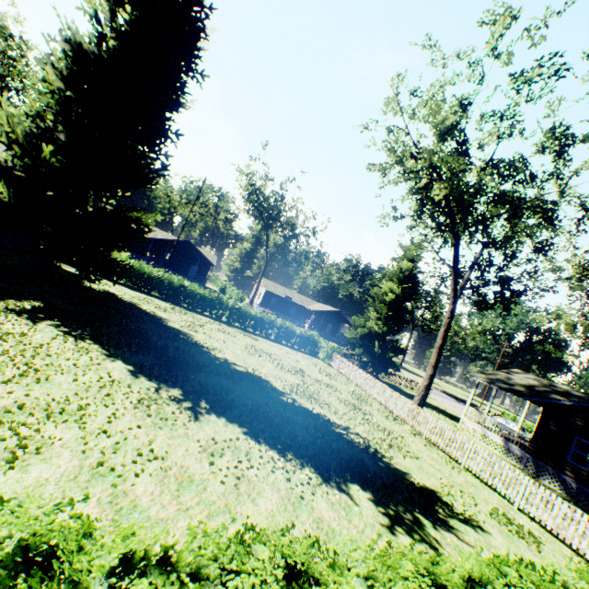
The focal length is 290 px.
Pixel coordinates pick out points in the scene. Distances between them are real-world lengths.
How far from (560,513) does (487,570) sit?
35.4 ft

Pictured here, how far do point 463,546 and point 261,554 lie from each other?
26.4 ft

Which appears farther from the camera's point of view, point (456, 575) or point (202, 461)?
point (202, 461)

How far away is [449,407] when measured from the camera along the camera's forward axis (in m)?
36.9

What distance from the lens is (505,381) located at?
24.0m

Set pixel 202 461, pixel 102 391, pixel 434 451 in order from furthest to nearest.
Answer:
pixel 434 451, pixel 102 391, pixel 202 461

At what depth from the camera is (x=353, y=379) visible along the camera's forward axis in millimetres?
23938

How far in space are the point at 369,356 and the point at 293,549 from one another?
2962cm

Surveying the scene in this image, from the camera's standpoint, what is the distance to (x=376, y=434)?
1368 centimetres

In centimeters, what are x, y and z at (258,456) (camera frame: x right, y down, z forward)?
(-96, 426, 777)

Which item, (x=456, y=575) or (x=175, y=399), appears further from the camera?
(x=175, y=399)

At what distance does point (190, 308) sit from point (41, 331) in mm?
16699

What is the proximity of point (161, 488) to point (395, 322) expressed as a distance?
98.5 feet

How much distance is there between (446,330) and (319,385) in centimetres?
932

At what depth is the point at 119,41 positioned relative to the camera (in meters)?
14.1

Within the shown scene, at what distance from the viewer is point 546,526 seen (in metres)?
11.1

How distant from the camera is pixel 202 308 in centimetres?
2594

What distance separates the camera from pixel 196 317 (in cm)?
2334

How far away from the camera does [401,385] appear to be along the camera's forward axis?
1444 inches

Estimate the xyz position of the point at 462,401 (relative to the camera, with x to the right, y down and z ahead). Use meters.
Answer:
(30.74, 19.63, 53.91)

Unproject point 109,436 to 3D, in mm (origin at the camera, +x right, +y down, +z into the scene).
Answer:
(-3808, 2935, 6078)

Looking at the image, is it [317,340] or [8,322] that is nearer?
[8,322]

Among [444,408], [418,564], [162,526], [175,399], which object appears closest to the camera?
[418,564]
